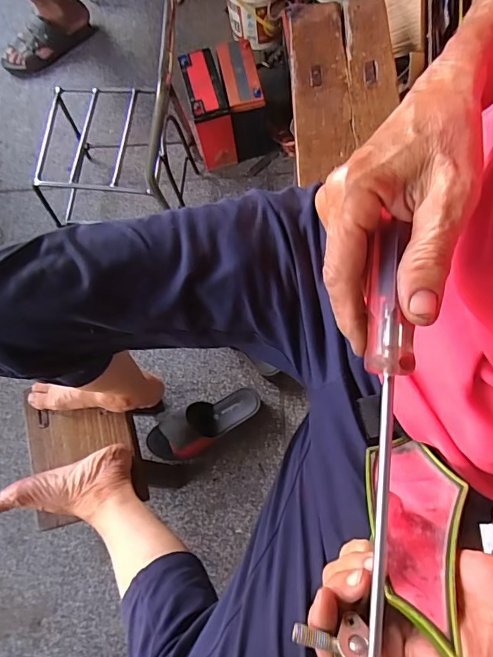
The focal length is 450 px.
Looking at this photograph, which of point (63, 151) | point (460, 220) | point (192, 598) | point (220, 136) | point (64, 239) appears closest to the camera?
point (460, 220)

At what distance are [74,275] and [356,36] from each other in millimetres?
554

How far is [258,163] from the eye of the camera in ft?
3.43

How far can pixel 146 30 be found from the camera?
44.95 inches

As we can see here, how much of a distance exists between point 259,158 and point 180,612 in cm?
90.8

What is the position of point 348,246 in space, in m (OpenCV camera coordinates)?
(0.048, -0.039, 0.214)

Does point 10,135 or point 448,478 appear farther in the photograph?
point 10,135

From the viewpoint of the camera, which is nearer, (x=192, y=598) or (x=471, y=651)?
(x=471, y=651)

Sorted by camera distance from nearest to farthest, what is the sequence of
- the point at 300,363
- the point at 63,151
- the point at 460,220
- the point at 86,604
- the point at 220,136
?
the point at 460,220 < the point at 300,363 < the point at 86,604 < the point at 220,136 < the point at 63,151

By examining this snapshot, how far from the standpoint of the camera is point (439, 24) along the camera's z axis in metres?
0.62

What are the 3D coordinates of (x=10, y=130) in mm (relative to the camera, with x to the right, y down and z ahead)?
(-580, -488, 1109)

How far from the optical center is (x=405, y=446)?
0.34 meters

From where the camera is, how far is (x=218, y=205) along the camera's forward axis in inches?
16.14

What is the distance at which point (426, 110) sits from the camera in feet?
0.69

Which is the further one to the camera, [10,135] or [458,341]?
[10,135]

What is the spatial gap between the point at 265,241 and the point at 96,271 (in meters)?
0.14

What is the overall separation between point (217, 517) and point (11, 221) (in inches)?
31.66

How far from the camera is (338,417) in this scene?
0.37m

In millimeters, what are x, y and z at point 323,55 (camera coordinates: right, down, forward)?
(108, -382, 631)

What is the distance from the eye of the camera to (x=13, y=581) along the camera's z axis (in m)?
0.81

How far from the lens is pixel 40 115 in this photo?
1115 mm

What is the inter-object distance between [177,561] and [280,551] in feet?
0.58

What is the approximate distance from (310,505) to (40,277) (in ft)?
0.94
